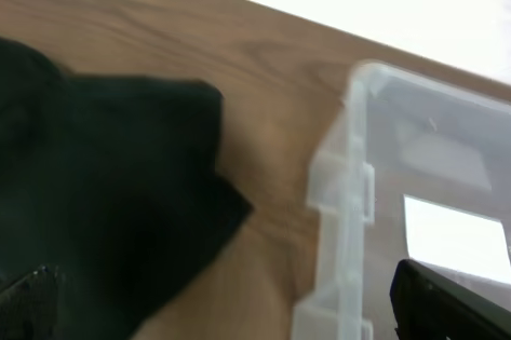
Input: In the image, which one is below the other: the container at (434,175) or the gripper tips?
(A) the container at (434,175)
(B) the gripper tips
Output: B
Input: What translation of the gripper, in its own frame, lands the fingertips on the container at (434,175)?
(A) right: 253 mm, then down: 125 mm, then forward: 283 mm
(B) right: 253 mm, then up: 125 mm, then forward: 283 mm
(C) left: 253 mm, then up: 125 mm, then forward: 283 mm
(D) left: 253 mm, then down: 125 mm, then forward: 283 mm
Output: A
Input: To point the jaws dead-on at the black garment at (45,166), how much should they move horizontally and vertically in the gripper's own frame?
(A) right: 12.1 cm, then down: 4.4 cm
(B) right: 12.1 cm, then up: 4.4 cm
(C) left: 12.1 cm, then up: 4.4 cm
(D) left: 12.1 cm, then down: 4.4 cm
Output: D
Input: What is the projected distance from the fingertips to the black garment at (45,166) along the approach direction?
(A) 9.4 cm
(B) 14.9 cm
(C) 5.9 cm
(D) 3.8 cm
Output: B
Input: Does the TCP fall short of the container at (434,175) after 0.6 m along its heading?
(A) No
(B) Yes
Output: A
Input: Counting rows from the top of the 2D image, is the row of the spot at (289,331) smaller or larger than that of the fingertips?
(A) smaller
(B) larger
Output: B
